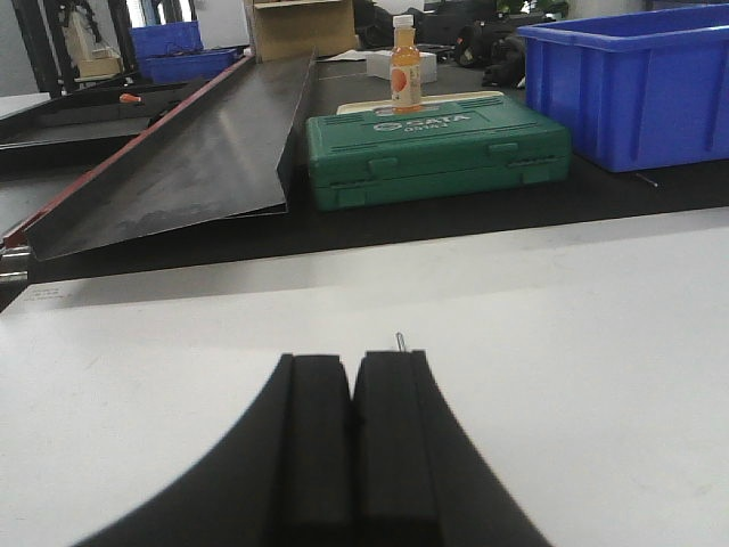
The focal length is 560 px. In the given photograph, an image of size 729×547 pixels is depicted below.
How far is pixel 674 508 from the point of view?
0.338 m

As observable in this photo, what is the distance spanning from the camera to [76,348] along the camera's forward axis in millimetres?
575

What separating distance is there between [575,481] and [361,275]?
0.346 metres

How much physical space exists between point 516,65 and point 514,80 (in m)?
0.040

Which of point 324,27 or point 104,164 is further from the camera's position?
point 324,27

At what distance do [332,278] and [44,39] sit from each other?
244.6 centimetres

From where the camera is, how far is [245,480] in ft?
0.256

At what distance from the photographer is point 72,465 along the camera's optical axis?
42.3cm

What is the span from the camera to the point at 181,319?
0.607m

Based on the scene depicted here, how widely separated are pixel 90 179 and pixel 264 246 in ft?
1.010

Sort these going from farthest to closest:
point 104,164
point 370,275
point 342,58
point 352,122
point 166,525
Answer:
point 342,58 > point 104,164 > point 352,122 > point 370,275 > point 166,525

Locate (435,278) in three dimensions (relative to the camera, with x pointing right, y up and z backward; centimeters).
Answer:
(9.5, -3.4, -63.5)

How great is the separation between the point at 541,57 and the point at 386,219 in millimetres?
416

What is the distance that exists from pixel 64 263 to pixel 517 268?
58.4 cm

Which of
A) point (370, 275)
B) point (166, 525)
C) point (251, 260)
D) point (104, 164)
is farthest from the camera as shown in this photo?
point (104, 164)

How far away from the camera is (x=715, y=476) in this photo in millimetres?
356

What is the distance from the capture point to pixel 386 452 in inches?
3.38

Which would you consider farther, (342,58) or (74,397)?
(342,58)

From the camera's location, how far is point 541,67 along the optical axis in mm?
927

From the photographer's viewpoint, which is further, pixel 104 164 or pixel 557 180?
pixel 104 164

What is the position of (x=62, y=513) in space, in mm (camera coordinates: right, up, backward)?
(-195, -178, -382)

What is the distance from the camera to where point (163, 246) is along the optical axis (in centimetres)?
75.2

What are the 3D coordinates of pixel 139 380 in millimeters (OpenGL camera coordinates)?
(-192, -119, -514)
